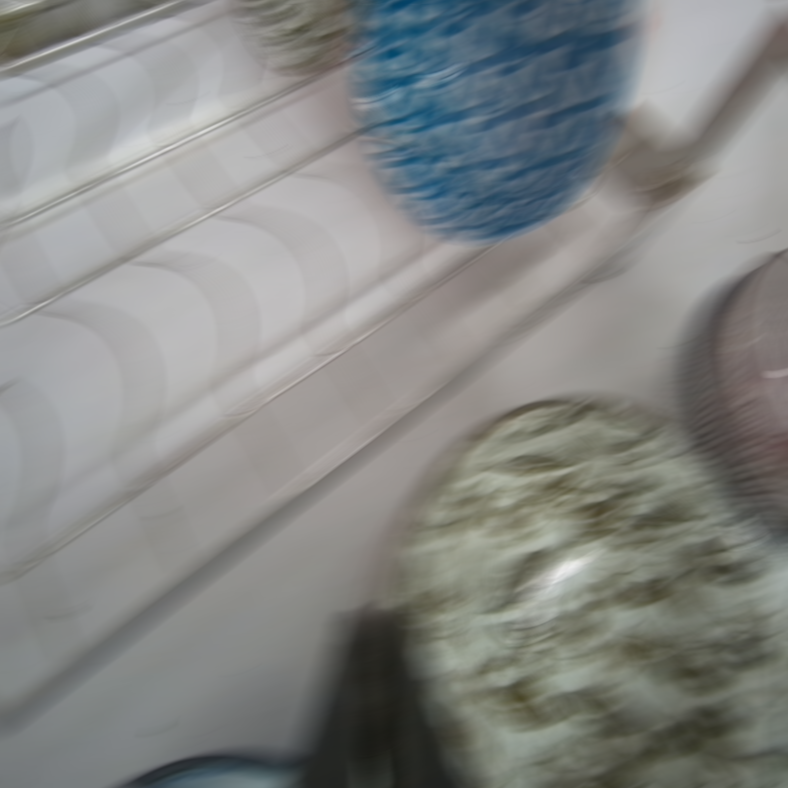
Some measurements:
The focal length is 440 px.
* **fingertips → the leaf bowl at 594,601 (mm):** 91
